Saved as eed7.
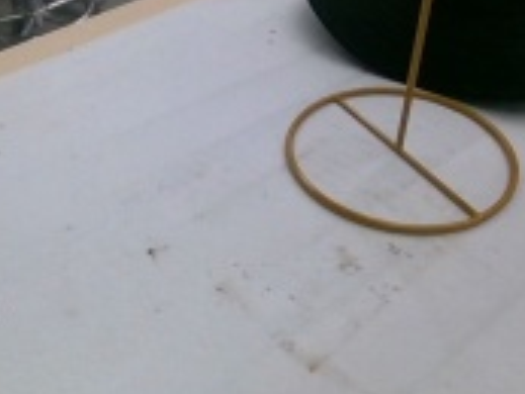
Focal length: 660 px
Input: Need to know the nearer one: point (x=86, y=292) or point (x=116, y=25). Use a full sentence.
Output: Depth-wise, of point (x=86, y=292) and point (x=116, y=25), the nearer is point (x=86, y=292).
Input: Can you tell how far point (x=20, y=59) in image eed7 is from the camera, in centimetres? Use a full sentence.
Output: From the lens, point (x=20, y=59) in image eed7 is about 56 centimeters away.
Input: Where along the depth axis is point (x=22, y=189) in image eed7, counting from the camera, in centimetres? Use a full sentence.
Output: The camera sees point (x=22, y=189) in image eed7 at a depth of 44 centimeters.
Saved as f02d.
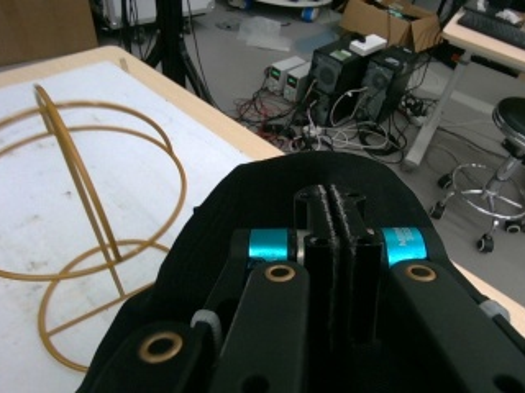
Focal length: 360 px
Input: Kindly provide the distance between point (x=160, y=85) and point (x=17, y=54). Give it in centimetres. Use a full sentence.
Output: Point (x=160, y=85) and point (x=17, y=54) are 160 centimeters apart.
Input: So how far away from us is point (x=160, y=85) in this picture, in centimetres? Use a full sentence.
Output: The range from the camera to point (x=160, y=85) is 74 centimeters.
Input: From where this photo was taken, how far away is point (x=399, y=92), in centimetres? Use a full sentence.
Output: In this image, the depth of point (x=399, y=92) is roughly 184 centimeters.
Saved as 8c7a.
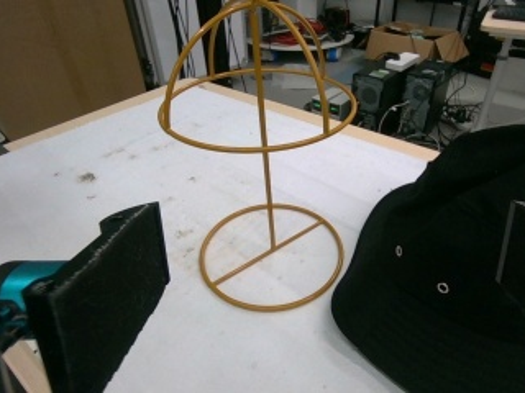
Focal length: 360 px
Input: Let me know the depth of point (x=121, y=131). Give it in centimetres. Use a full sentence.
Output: From where the picture was taken, point (x=121, y=131) is about 66 centimeters away.
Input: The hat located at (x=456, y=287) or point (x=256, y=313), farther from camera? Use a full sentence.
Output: Comparing the hat located at (x=456, y=287) with point (x=256, y=313), the object at greater depth is point (x=256, y=313).
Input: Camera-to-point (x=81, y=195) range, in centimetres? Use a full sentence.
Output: In this image, the depth of point (x=81, y=195) is roughly 52 centimeters.
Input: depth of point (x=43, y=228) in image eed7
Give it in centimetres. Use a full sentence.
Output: Seen from the camera, point (x=43, y=228) in image eed7 lies at a depth of 41 centimeters.
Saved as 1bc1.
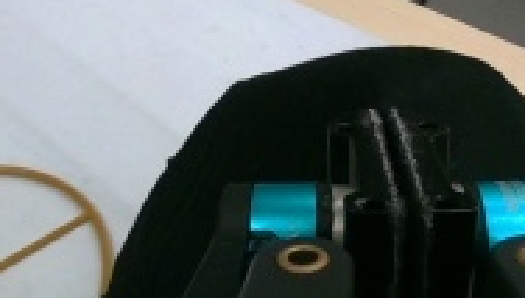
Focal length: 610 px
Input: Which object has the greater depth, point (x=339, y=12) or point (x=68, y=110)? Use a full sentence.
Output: Of point (x=339, y=12) and point (x=68, y=110), the one farther from the camera is point (x=339, y=12).
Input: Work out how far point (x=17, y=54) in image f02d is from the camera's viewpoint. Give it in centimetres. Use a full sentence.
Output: The camera depth at point (x=17, y=54) in image f02d is 187 centimeters.
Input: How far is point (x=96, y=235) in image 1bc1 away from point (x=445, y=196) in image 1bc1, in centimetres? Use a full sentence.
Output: The 3D distance between point (x=96, y=235) in image 1bc1 and point (x=445, y=196) in image 1bc1 comes to 27 centimeters.
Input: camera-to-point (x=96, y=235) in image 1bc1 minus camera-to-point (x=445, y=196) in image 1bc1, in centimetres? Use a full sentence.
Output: Relative to the camera, point (x=96, y=235) in image 1bc1 is deeper than point (x=445, y=196) in image 1bc1 by 24 centimeters.
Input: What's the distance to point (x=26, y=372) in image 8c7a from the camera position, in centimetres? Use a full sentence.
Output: From where the picture was taken, point (x=26, y=372) in image 8c7a is about 31 centimeters away.
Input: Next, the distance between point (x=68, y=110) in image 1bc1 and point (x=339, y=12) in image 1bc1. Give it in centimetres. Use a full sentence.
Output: A straight line from point (x=68, y=110) in image 1bc1 to point (x=339, y=12) in image 1bc1 would be 21 centimeters long.
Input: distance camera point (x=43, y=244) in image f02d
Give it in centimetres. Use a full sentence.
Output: Judging by eye, point (x=43, y=244) in image f02d is 45 centimeters from the camera.
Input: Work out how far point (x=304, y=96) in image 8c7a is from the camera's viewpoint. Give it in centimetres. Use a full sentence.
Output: Along the camera's viewing axis, point (x=304, y=96) in image 8c7a is 242 centimeters out.
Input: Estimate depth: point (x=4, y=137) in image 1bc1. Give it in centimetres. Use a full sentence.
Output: Point (x=4, y=137) in image 1bc1 has a depth from the camera of 37 centimeters.
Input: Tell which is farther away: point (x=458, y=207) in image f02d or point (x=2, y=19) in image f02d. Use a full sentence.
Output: Of point (x=458, y=207) in image f02d and point (x=2, y=19) in image f02d, the one sitting further away is point (x=2, y=19) in image f02d.
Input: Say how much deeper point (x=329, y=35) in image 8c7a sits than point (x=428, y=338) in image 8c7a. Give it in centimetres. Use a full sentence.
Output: Along the optical axis, point (x=329, y=35) in image 8c7a is offset behind point (x=428, y=338) in image 8c7a by 274 centimeters.
